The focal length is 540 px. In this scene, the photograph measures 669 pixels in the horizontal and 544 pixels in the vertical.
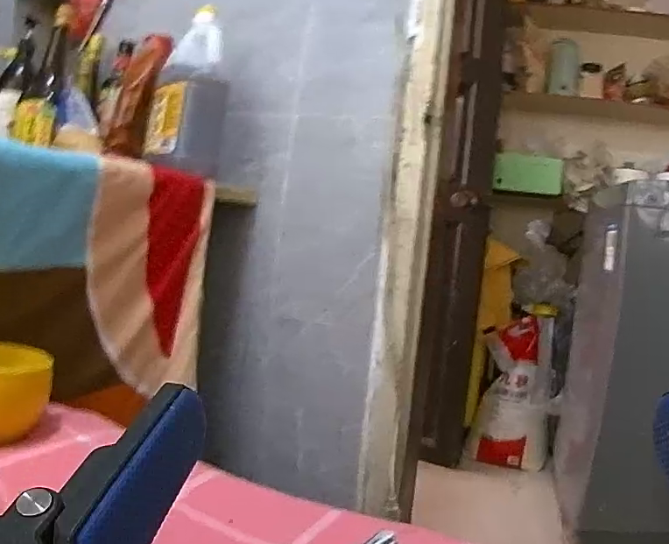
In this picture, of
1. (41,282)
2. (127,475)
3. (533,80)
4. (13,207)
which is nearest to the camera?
(127,475)

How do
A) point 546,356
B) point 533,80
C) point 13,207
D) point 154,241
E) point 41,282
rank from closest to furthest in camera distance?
point 13,207 < point 41,282 < point 154,241 < point 546,356 < point 533,80

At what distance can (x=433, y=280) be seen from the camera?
2.655 feet

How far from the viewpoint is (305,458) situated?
0.798 meters

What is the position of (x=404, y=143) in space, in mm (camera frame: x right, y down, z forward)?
(96, -179, 731)

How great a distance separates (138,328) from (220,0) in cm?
56.7

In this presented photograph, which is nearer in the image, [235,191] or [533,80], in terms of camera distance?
[235,191]

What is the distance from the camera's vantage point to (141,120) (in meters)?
0.725

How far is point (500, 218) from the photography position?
1.708 meters

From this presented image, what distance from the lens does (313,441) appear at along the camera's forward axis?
2.596 ft

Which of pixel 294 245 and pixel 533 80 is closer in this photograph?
pixel 294 245

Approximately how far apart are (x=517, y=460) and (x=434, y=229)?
1.038 metres

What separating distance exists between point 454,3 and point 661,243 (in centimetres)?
60.6

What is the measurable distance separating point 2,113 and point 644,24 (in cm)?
206.9

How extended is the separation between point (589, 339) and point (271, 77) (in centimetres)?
92.4

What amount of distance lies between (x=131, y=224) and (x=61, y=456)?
27.4 cm

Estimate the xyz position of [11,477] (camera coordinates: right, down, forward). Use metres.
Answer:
(-0.241, 0.151, 0.322)

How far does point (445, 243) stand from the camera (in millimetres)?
1517

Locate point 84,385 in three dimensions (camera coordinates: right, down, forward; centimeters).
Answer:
(-28.5, 12.9, 55.3)

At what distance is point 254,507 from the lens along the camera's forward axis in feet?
1.218

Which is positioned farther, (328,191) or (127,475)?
(328,191)

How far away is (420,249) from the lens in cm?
75.3

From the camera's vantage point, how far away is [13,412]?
363 mm
